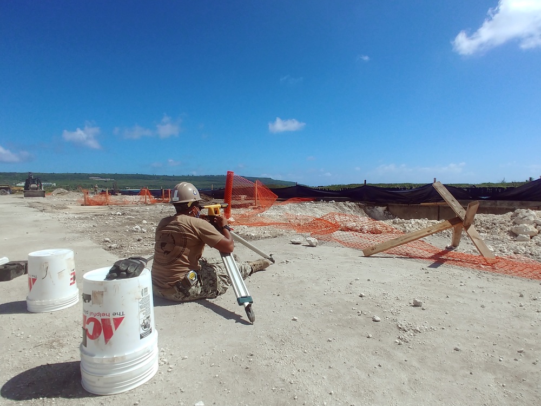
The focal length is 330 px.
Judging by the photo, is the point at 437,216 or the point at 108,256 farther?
the point at 437,216

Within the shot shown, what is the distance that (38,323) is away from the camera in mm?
3197

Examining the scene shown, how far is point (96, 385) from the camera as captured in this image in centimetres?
209

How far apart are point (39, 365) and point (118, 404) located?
35.2 inches

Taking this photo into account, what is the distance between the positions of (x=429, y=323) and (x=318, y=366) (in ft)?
4.75

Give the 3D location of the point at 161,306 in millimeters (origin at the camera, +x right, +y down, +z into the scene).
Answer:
(-1207, 1147, 3623)

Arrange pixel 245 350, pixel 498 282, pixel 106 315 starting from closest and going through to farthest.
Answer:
pixel 106 315 → pixel 245 350 → pixel 498 282

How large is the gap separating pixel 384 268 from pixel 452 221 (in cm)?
217

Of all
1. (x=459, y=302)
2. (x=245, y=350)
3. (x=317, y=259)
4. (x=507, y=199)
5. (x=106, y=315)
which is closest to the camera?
(x=106, y=315)

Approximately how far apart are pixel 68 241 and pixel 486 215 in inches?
540

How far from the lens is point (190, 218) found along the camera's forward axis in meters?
3.51

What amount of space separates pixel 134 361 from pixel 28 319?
1.90 m

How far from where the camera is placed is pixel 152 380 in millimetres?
2279

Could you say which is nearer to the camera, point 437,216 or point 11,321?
point 11,321

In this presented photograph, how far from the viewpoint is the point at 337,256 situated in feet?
20.5

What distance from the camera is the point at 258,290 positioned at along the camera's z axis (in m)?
4.30

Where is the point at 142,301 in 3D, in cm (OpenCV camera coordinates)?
(-86, 66, 220)

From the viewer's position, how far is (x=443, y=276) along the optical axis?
195 inches

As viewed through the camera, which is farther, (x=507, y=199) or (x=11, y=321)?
(x=507, y=199)

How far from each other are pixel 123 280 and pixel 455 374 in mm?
2473

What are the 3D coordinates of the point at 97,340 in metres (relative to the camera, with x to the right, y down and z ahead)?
(-1.10, 0.87, 2.08)

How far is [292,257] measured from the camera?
6.13 meters

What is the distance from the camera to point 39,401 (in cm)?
205
